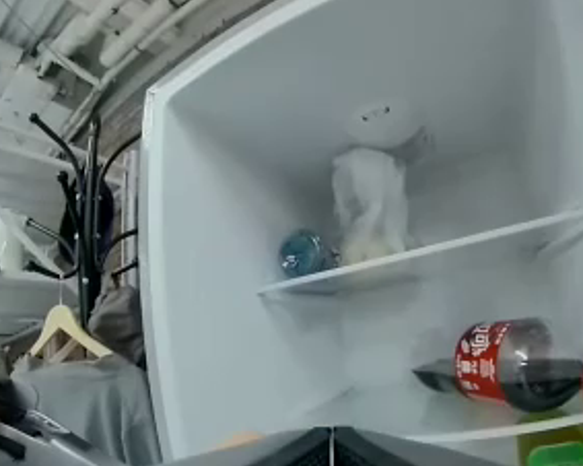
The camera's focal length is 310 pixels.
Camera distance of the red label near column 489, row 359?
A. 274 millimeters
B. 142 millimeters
A.
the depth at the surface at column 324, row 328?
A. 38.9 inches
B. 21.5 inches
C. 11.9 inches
B.
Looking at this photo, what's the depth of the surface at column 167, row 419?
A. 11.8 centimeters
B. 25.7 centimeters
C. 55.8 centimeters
B.
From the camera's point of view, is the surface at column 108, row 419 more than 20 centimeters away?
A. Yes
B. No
A.
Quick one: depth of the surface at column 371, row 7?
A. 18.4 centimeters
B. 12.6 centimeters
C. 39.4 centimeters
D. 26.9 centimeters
D.
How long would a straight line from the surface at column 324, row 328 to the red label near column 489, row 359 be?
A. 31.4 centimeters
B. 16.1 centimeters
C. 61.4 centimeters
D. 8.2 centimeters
A.
